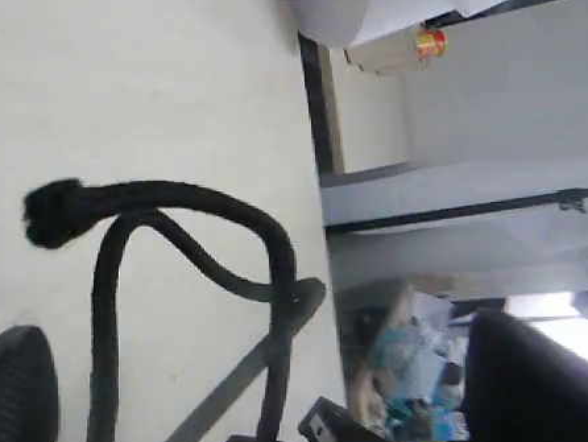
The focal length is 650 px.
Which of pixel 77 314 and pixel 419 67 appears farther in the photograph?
pixel 419 67

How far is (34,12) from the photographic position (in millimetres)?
413

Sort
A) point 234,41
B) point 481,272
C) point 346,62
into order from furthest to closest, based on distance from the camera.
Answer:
point 481,272 → point 346,62 → point 234,41

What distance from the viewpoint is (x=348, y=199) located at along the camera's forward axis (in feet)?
4.18

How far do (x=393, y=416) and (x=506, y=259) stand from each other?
1270mm

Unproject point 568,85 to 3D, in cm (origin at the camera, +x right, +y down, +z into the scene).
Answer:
(113.6, -56.4, 279.1)

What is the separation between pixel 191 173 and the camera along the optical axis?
0.61m

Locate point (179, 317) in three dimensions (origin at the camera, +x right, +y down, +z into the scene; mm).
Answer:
(-96, 81, 544)

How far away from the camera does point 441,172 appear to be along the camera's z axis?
1254 mm

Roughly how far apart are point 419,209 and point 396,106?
131.0 centimetres

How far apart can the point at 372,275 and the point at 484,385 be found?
2635mm

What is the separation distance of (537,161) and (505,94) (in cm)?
179.1

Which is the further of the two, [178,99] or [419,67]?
[419,67]

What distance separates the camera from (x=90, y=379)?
413 millimetres

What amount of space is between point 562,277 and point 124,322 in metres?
2.49

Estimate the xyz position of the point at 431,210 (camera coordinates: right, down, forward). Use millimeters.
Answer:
(261, -20, 1255)

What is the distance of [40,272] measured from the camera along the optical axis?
0.38 metres

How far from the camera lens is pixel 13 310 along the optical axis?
356mm

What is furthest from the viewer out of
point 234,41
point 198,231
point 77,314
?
point 234,41

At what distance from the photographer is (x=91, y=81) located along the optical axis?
464 mm

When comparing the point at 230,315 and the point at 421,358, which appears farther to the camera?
the point at 421,358

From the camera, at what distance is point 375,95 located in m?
1.95

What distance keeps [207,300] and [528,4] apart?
2639mm
